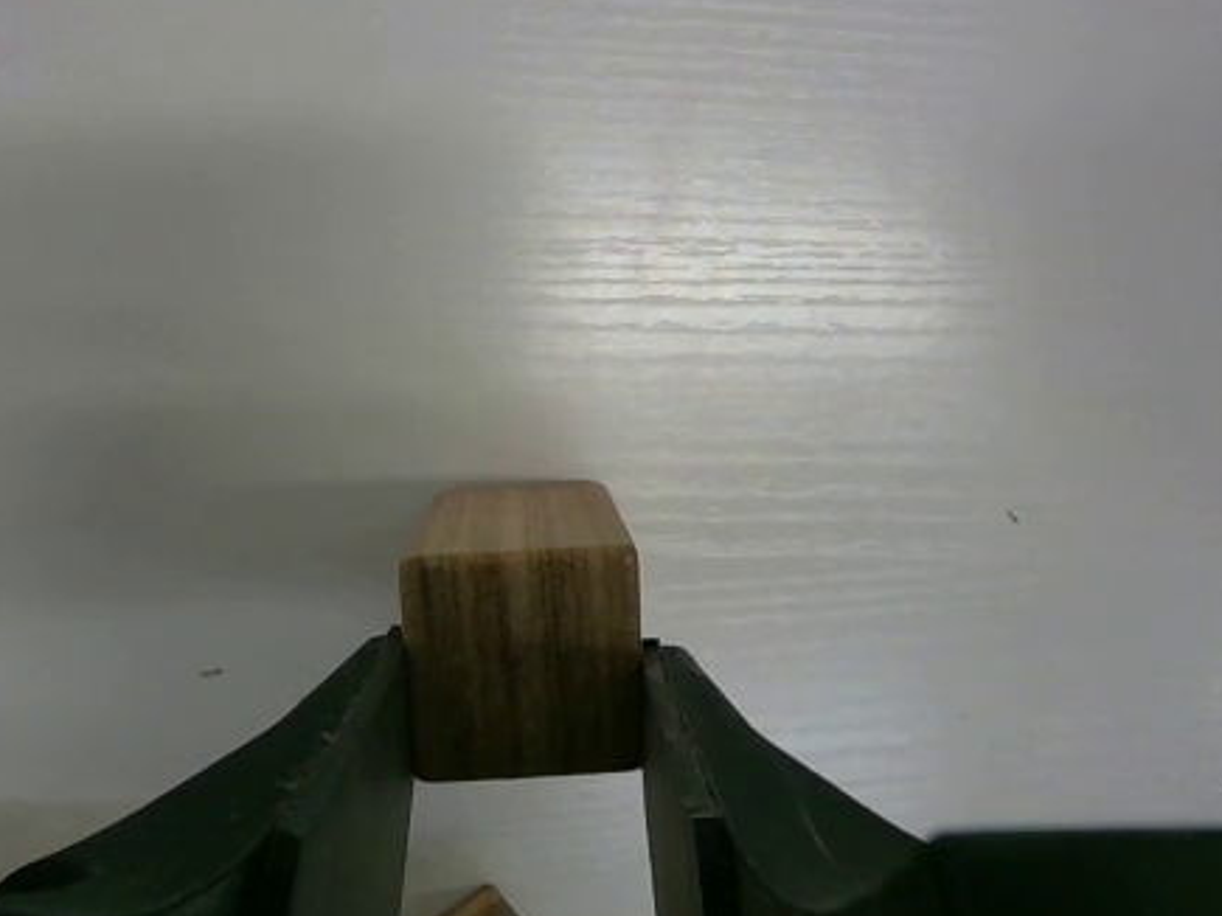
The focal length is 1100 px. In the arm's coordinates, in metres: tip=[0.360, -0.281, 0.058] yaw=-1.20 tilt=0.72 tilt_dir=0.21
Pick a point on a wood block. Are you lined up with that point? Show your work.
Wood block: at (521, 594)
Where the gripper would land if lowered vertically: (528, 663)
Error right in the picture ≈ -0.002 m
Error up in the picture ≈ 0.011 m
Picture right, in the arm's axes = (cos(yaw), sin(yaw)) = (cos(-1.20), sin(-1.20)) = (0.362, -0.932)
Picture up, in the arm's axes = (-sin(yaw), cos(yaw)) = (0.932, 0.362)
Move = error right × picture right + error up × picture up = -0.002 × (0.362, -0.932) + 0.011 × (0.932, 0.362) = (0.010, 0.006) m
Target = tip + move = (0.360, -0.281) + (0.010, 0.006) = (0.370, -0.275) m
Distance to move = √(0.010² + 0.006²) = 0.012 m
Lined up (within 0.02 m)? 0.012 < 0.02, so yes
